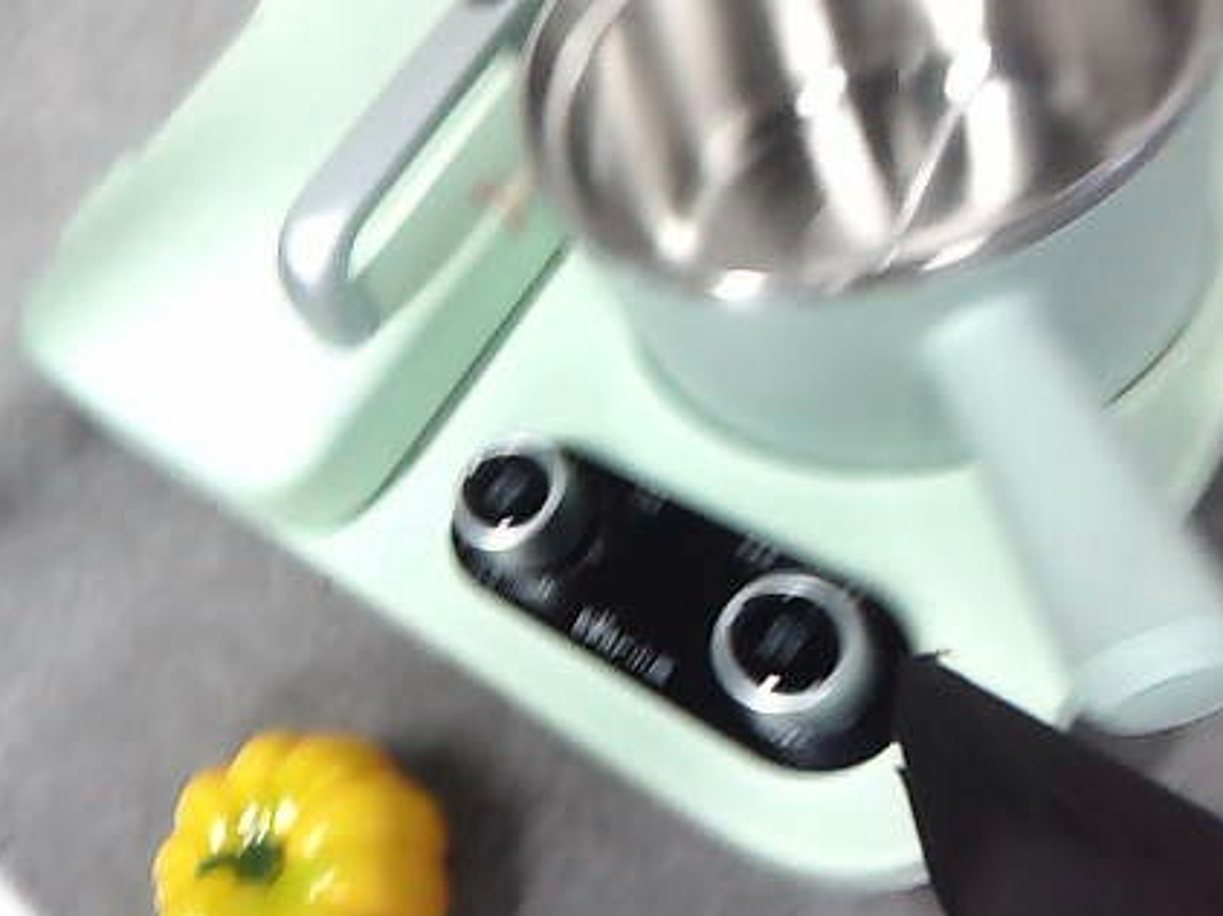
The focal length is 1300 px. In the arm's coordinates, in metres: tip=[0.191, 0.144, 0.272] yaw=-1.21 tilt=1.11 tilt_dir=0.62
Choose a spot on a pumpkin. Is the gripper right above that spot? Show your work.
Pumpkin: pixel (302, 888)
Going straight down, the gripper lands: below the picture
Offset right in the picture ~ -0.134 m
Offset up in the picture ~ 0.059 m
Picture right, in the arm's axes = (cos(yaw), sin(yaw)) = (cos(-1.21), sin(-1.21)) = (0.353, -0.936)
Picture up, in the arm's axes = (-sin(yaw), cos(yaw)) = (0.936, 0.353)
Move = offset right * picture right + offset up * picture up = -0.134 * (0.353, -0.936) + 0.059 * (0.936, 0.353) = (0.008, 0.146) m
New position = tip + move = (0.191, 0.144) + (0.008, 0.146) = (0.199, 0.290) m
Length of the move = sqrt(0.008**2 + 0.146**2) = 0.146 m
Lined up (within 0.02 m)? 0.146 >= 0.02, so no
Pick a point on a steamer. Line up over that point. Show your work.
Steamer: pixel (896, 47)
Going straight down, the gripper lands: below the picture
Offset right in the picture ~ 0.065 m
Offset up in the picture ~ 0.209 m
Picture right, in the arm's axes = (cos(yaw), sin(yaw)) = (cos(-1.21), sin(-1.21)) = (0.353, -0.936)
Picture up, in the arm's axes = (-sin(yaw), cos(yaw)) = (0.936, 0.353)
Move = offset right * picture right + offset up * picture up = 0.065 * (0.353, -0.936) + 0.209 * (0.936, 0.353) = (0.219, 0.013) m
New position = tip + move = (0.191, 0.144) + (0.219, 0.013) = (0.410, 0.157) m
Length of the move = sqrt(0.219**2 + 0.013**2) = 0.219 m
Lined up before moving (within 0.02 m)? 0.219 >= 0.02, so no
